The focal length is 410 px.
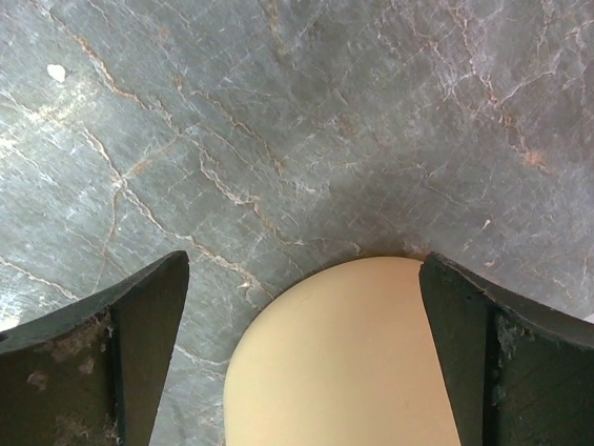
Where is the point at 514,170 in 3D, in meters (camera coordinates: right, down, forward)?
(0.156, -0.037, 0.288)

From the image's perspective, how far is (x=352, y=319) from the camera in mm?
236

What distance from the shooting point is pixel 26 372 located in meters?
0.067

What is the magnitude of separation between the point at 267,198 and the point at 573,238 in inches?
11.34

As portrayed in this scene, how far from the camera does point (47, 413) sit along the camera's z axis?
0.236 feet

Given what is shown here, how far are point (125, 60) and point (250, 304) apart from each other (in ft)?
0.558

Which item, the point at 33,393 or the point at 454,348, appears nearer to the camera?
the point at 33,393

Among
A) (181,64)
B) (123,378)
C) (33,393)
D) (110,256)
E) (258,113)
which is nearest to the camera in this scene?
(33,393)

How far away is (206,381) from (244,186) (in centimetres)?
16.8

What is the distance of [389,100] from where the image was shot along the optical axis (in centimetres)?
22.7

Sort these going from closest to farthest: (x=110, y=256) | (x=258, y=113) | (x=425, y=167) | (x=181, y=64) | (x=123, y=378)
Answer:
(x=123, y=378), (x=181, y=64), (x=258, y=113), (x=110, y=256), (x=425, y=167)

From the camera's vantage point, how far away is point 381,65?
214mm

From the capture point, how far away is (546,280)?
0.381 meters

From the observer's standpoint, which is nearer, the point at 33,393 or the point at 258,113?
the point at 33,393

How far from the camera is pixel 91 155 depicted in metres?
0.198

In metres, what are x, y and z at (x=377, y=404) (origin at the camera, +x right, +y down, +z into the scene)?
(0.038, 0.085, 0.194)

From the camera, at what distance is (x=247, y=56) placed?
0.193m

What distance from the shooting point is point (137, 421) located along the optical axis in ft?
0.357

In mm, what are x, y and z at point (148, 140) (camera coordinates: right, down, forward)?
(-72, -40, 202)

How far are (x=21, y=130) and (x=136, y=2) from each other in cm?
7.6

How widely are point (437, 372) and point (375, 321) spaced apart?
45 millimetres
